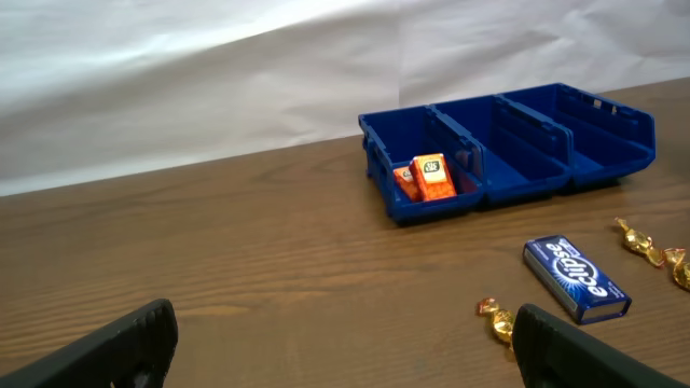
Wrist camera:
Seen in the photo, is the orange box at pixel (427,166) positioned left or right of the blue three-compartment tray at pixel (533,140)?
left
Camera-relative depth: does the blue three-compartment tray at pixel (533,140) move closer or farther to get to the gold candy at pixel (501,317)?
closer
Does the orange box at pixel (427,166) lie farther from the camera than the gold candy, or closer to it?
farther
